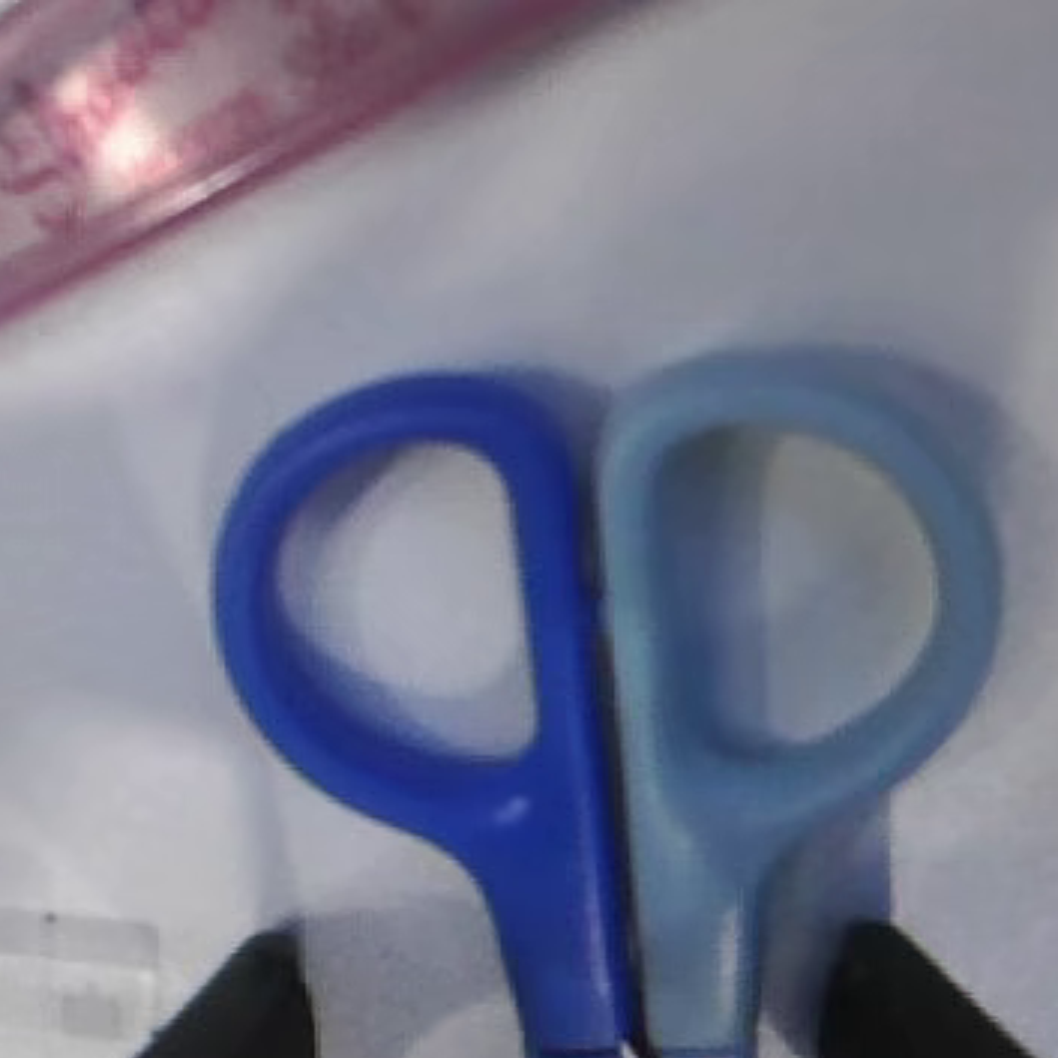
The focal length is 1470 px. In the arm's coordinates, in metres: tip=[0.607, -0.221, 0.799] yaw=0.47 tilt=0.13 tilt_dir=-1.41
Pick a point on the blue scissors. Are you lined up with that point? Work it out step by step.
Blue scissors: pixel (612, 780)
Where the gripper would land: (558, 971)
Error right in the image: about 0.004 m
Error up in the image: about 0.021 m
Image right, in the arm's axes = (cos(yaw), sin(yaw)) = (cos(0.47), sin(0.47)) = (0.892, 0.453)
Image up, in the arm's axes = (-sin(yaw), cos(yaw)) = (-0.453, 0.892)
Move = error right * image right + error up * image up = 0.004 * (0.892, 0.453) + 0.021 * (-0.453, 0.892) = (-0.006, 0.021) m
Target = tip + move = (0.607, -0.221) + (-0.006, 0.021) = (0.601, -0.200) m
Length of the move = sqrt((-0.006)^2 + 0.021^2) = 0.022 m
Lined up (within 0.02 m)? 0.022 >= 0.02, so no
